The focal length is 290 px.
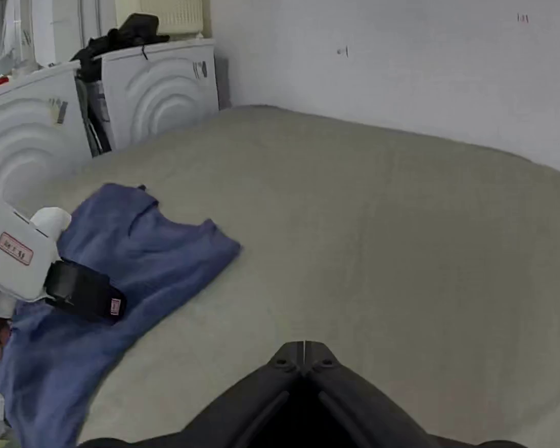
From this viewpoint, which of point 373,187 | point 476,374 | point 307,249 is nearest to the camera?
point 476,374

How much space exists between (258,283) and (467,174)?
0.536 meters

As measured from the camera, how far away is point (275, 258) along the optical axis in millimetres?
371

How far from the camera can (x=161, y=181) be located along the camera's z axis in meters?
0.599

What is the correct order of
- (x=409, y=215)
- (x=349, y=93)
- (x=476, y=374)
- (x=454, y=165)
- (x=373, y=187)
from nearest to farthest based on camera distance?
(x=476, y=374) → (x=409, y=215) → (x=373, y=187) → (x=454, y=165) → (x=349, y=93)

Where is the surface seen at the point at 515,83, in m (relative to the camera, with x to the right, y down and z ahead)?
(0.741, -0.450, 0.644)

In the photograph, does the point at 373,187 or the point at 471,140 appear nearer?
the point at 373,187

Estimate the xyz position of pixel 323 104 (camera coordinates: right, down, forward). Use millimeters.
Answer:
(172, -492, 1117)

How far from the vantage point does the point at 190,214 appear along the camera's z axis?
0.473 metres

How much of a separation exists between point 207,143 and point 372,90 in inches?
25.04

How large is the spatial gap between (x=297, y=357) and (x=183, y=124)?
1.246 meters

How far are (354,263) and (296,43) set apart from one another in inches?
41.76

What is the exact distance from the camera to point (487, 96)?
2.388 ft

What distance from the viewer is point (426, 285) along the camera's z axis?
1.002 ft

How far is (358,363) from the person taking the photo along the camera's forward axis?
0.237m

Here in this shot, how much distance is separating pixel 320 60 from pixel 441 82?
0.479 meters

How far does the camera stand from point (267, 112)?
110.6 cm

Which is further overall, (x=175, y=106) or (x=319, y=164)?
(x=175, y=106)

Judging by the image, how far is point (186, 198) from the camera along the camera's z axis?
0.523m

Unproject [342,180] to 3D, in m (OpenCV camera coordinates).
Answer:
(0.121, -0.085, 0.548)

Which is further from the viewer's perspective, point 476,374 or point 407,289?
point 407,289

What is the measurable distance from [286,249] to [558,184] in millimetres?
742

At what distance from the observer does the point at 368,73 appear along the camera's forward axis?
37.23 inches
